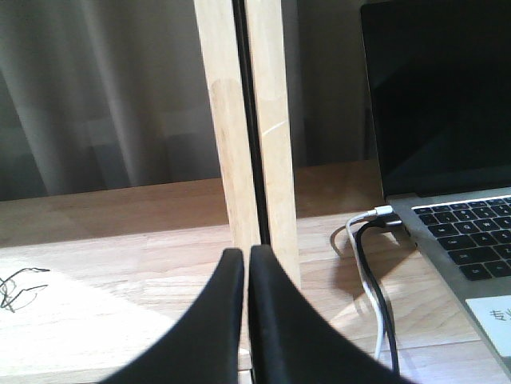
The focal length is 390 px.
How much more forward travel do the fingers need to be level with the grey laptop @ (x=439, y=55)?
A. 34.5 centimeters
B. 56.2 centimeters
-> A
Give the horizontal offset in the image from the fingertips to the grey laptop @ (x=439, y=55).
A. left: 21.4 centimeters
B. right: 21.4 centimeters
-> B
